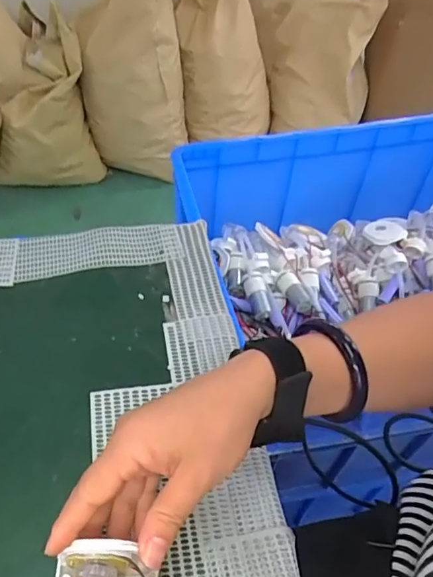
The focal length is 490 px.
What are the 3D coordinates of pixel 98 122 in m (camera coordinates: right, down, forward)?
(-0.407, -0.564, 1.687)

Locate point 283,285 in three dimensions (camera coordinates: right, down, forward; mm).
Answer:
(85, -3, 661)

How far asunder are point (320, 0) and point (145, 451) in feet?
5.630

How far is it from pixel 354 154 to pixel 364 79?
3.658 feet

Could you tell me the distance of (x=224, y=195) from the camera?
82.6 centimetres

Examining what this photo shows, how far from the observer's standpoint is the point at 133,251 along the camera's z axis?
51.6cm

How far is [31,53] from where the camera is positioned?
1558mm

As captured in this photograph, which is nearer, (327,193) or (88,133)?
(327,193)

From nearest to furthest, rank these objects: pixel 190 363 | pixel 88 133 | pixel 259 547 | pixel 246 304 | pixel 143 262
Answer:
pixel 259 547 < pixel 190 363 < pixel 143 262 < pixel 246 304 < pixel 88 133

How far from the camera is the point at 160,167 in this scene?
1793 mm

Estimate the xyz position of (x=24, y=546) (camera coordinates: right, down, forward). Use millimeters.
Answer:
(-133, 179, 317)

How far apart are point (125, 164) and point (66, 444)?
5.160 feet

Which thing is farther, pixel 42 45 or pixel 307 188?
pixel 42 45

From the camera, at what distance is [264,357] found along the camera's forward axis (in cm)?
29.9

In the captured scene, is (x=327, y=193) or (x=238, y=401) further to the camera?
(x=327, y=193)

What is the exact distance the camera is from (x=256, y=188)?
82.7cm

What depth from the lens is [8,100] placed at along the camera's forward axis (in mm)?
1551

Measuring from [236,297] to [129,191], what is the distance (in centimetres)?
126.2

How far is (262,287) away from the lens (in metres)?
0.635

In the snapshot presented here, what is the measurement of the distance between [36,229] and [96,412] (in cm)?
136.0

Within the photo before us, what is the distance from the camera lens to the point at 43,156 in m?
1.662

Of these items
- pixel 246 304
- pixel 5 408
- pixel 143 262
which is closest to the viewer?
pixel 5 408

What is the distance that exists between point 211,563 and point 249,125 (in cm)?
165.3
